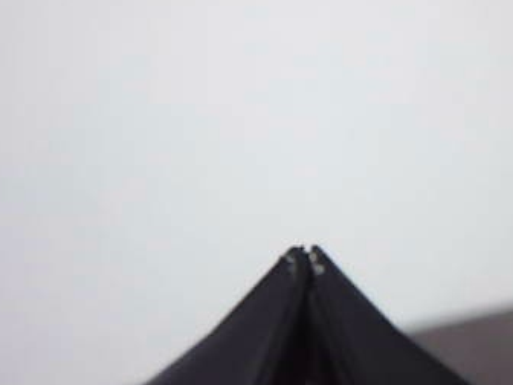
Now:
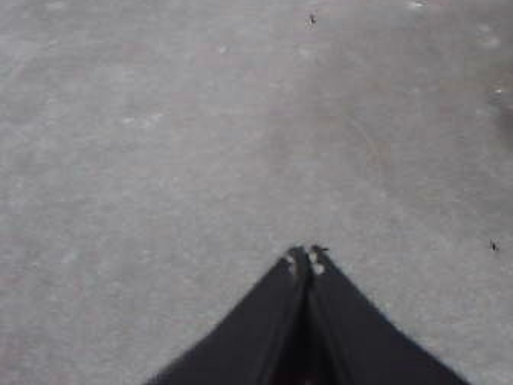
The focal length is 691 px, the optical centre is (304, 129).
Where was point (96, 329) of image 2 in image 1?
out of view
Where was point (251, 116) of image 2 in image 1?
out of view
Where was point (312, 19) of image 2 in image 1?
out of view
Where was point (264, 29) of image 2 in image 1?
out of view
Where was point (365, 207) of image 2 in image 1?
out of view
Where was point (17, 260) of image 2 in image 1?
out of view
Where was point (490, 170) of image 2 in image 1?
out of view
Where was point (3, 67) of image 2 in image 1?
out of view
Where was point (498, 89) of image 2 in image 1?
out of view
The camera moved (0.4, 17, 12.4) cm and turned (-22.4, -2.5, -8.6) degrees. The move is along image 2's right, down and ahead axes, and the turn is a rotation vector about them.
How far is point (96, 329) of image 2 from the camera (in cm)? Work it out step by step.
Match in image 1: out of view, so can't triangulate
Depth ≈ 28.0 cm
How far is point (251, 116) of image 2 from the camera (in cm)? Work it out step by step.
Match in image 1: out of view, so can't triangulate
Depth ≈ 40.8 cm
